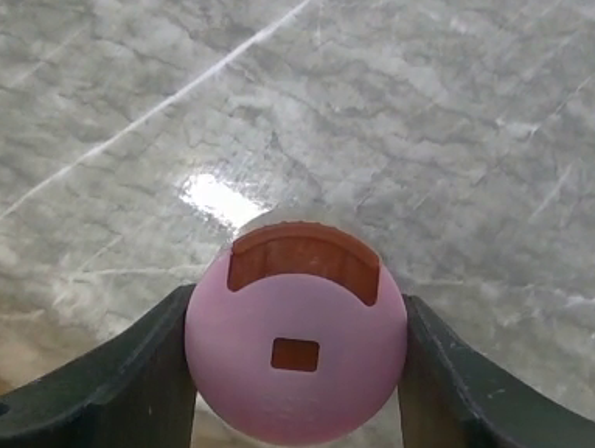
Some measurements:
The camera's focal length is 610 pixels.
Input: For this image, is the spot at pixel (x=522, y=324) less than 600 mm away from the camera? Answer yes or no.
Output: yes
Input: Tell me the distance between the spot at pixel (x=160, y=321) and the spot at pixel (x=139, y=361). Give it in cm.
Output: 2.2 cm
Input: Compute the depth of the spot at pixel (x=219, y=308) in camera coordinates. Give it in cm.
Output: 12.4 cm
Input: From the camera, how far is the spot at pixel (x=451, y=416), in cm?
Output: 7.6 cm
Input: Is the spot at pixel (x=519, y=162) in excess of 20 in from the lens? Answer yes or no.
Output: no
